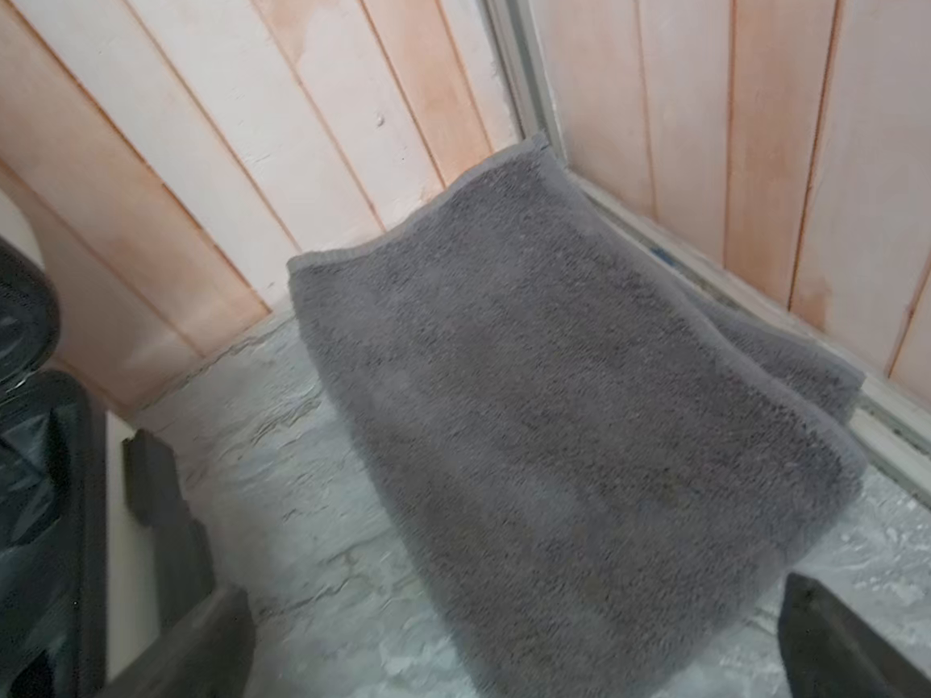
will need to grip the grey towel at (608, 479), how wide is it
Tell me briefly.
I'd estimate 21.4 centimetres.
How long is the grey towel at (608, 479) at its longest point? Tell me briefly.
Somewhere around 30.6 centimetres.
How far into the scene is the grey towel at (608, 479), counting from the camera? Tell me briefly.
The depth is 25.2 centimetres.
